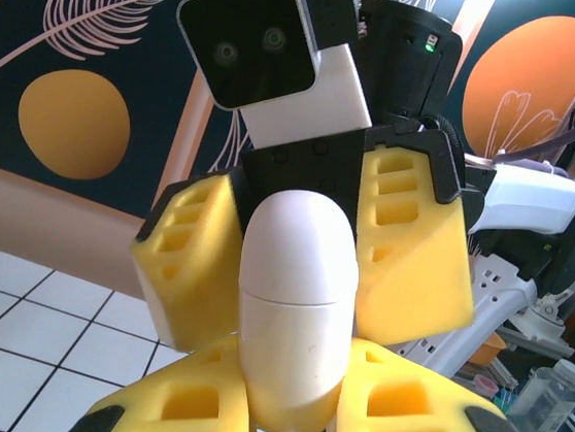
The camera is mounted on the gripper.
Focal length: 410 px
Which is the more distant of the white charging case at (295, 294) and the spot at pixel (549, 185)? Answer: the spot at pixel (549, 185)
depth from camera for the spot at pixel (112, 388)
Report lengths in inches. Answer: roughly 19 in
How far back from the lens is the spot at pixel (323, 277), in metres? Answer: roughly 0.07 m
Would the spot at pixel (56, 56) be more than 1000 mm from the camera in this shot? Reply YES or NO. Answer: NO
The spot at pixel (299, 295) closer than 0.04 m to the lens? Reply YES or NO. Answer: NO
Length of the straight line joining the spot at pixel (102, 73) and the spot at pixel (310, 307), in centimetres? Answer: roughly 68 cm
